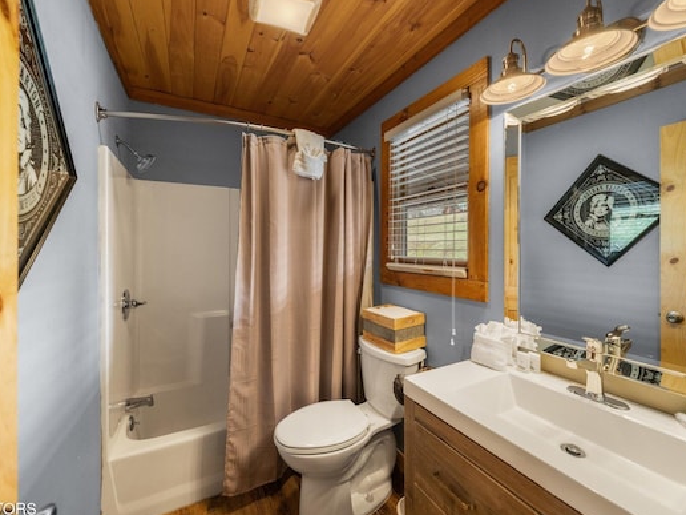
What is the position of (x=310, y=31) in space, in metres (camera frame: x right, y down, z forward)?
(-0.16, -1.08, 1.43)

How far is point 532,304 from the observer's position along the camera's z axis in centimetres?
119

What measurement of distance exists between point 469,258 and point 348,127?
150cm

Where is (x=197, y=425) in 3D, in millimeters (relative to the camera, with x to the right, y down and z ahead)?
(-1015, 1162, 2146)

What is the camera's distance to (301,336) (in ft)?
6.00

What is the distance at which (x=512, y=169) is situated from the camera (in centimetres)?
123

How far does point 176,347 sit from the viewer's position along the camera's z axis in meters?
2.17

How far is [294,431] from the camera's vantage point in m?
1.41

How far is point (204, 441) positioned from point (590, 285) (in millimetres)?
1889

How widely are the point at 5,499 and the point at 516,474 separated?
0.97 metres

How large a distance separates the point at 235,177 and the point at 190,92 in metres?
0.64

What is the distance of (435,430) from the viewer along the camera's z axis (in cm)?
98

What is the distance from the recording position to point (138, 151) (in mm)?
2120

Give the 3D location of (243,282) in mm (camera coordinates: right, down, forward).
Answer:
(-538, 134, 1654)

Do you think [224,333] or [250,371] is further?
[224,333]

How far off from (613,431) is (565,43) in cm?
122

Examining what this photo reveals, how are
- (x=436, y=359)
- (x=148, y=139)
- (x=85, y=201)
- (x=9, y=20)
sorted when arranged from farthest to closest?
(x=148, y=139) > (x=436, y=359) > (x=85, y=201) > (x=9, y=20)

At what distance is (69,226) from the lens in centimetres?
104

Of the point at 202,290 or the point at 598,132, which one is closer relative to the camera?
the point at 598,132

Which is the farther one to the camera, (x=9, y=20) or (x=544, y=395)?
(x=544, y=395)

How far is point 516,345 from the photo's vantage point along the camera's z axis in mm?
1201

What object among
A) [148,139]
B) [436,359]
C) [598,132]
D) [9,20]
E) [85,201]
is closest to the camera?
[9,20]

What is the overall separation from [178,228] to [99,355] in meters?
1.03
